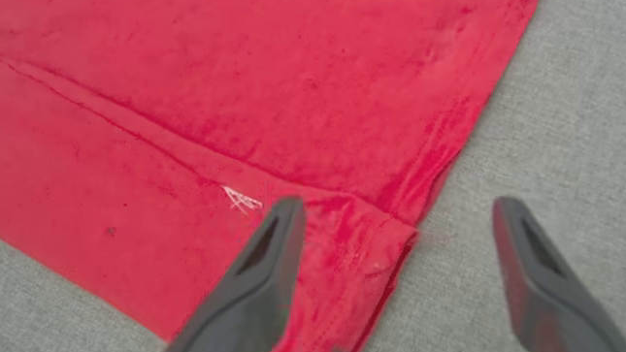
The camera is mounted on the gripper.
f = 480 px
(1) Depth of pixel (576, 228) from the viewer (m)? Reply in plain English.
Solution: The range from the camera to pixel (576, 228) is 0.20m.
(2) Depth to pixel (411, 283), please. Answer in m. Reply in plain English.
Solution: Pixel (411, 283) is at a depth of 0.20m.
(3) Is pixel (43, 343) in excess of 0.47m from the lens?
Solution: nope
(4) Find the depth of pixel (416, 275). Answer in m. Reply in plain English.
Solution: Pixel (416, 275) lies at roughly 0.20m from the camera.
(5) From pixel (416, 275), how far is pixel (607, 25) (m)? Reply in plain English.
Solution: The segment joining pixel (416, 275) and pixel (607, 25) has a length of 0.17m.
